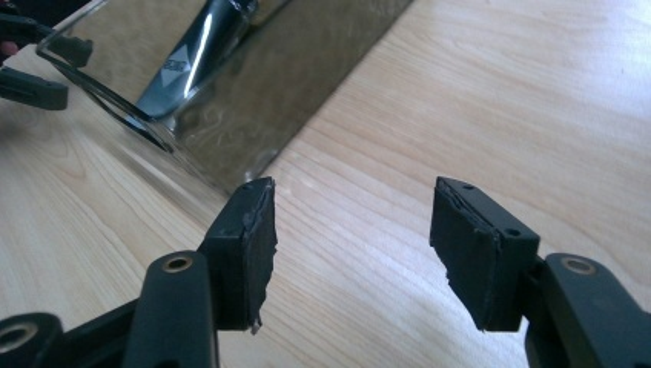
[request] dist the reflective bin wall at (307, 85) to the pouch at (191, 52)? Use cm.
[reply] 11.2
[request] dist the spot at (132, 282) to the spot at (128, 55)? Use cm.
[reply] 17.5
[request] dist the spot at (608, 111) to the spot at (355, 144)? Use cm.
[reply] 13.7
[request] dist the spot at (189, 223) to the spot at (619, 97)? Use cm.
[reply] 25.6
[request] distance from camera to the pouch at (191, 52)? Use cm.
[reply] 25.9
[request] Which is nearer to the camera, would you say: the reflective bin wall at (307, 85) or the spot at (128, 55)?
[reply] reflective bin wall at (307, 85)
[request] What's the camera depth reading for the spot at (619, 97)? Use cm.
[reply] 18.0
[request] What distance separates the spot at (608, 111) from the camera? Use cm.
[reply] 17.8
